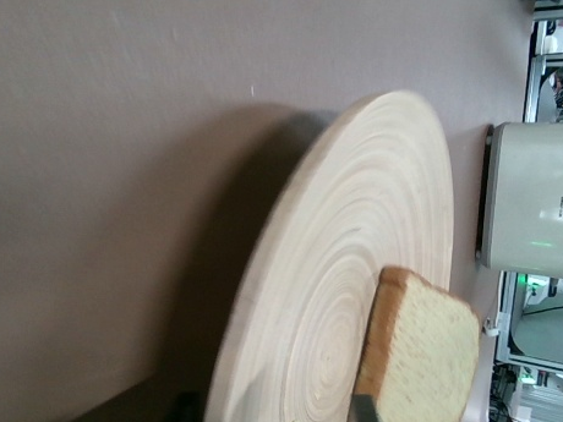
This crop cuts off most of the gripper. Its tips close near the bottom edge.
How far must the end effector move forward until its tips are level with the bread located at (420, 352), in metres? 0.151m
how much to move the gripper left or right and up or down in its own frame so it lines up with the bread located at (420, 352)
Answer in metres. right: 0.086m, down: 0.027m
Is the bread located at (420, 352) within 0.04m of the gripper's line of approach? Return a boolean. false
